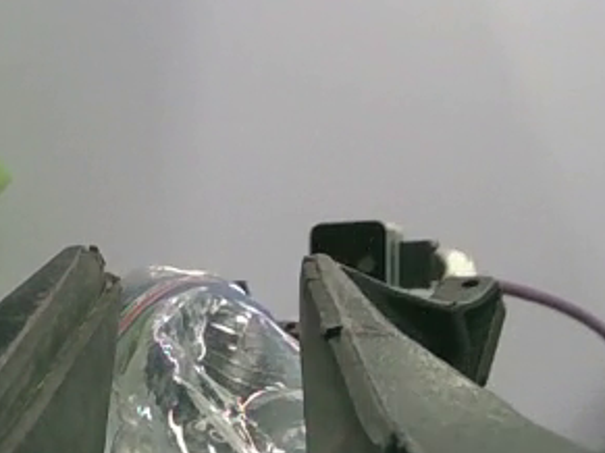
In this picture, how far from the camera is the surface at (x=454, y=327)? Round it. 13 in
In this picture, how far from the camera is the surface at (x=117, y=5)? Round it. 33 in
In this picture, how far from the camera is the surface at (x=279, y=302)? Round it. 34 in
In this picture, how far from the camera is the surface at (x=121, y=215)? Round it. 32 in
In this picture, how far from the camera is the surface at (x=317, y=370)? Round it. 5 in
